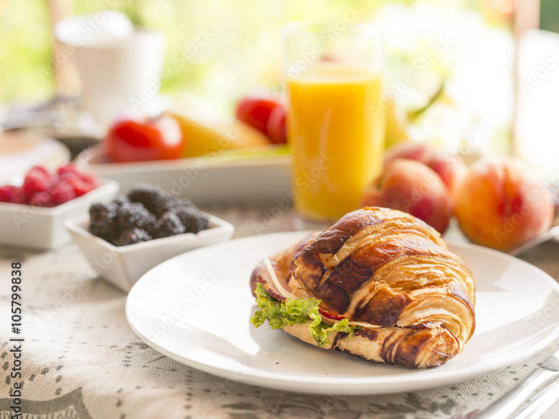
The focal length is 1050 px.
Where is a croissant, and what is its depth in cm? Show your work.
Pixel: (372, 290)
Edges: (253, 272), (472, 305)
Apparent size = sqrt((472 - 253)^2 + (305 - 272)^2) = 221 px
True size ≈ 11.6 cm
Depth = focal length * true size / apparent size = 1050 * 11.6 / 221 = 55.1 cm
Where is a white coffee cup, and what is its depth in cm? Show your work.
Pixel: (112, 61)
Edges: (82, 15), (142, 106)
Apparent size = sqrt((142 - 82)^2 + (106 - 15)^2) = 109 px
True size ≈ 10.4 cm
Depth = focal length * true size / apparent size = 1050 * 10.4 / 109 = 100.2 cm
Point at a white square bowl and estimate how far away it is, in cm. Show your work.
Pixel: (142, 251)
Edges: (85, 257), (233, 234)
Apparent size = sqrt((233 - 85)^2 + (257 - 234)^2) = 150 px
True size ≈ 9.4 cm
Depth = focal length * true size / apparent size = 1050 * 9.4 / 150 = 65.8 cm
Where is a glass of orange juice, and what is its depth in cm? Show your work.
Pixel: (333, 114)
Edges: (332, 219), (336, 23)
Apparent size = sqrt((336 - 332)^2 + (219 - 23)^2) = 196 px
True size ≈ 14.8 cm
Depth = focal length * true size / apparent size = 1050 * 14.8 / 196 = 79.3 cm
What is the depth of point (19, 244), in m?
0.726
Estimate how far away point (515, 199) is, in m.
0.694
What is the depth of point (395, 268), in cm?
54.8
